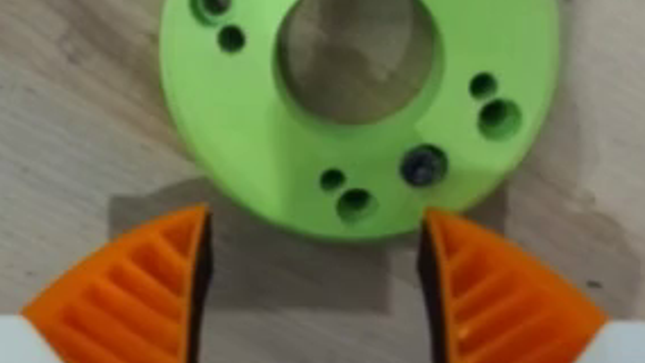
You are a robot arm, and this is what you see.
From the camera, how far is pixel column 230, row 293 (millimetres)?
226 mm

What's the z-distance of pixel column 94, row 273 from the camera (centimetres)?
17 cm

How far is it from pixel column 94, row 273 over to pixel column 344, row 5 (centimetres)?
9 cm

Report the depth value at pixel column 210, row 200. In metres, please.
0.22 m

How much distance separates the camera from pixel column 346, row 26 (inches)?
8 in

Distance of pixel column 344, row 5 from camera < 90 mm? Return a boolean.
false

